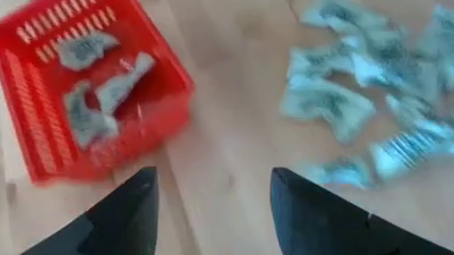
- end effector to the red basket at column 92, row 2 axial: 8.8 inches
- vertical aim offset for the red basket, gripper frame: 1.7 inches up
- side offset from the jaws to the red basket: 3.4 inches left
